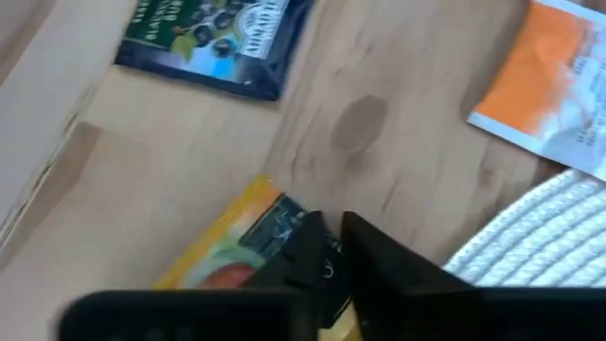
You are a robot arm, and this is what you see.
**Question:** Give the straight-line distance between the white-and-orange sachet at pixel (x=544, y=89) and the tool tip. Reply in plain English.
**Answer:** Something like 8.0 cm.

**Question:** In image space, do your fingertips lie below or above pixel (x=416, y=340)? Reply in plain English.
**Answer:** The fingertips appear above pixel (x=416, y=340) in the image.

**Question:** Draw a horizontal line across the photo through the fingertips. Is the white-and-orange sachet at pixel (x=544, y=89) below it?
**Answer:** No.

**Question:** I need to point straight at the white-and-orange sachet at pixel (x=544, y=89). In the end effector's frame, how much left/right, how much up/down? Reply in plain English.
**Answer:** Aligning the claw with the white-and-orange sachet at pixel (x=544, y=89) in the gripper's own frame takes 6.6 cm to the right and 4.6 cm up.

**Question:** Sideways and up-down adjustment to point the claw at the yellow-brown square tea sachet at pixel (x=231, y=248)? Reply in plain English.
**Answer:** The move is 3.4 cm to the left and 0.1 cm down.

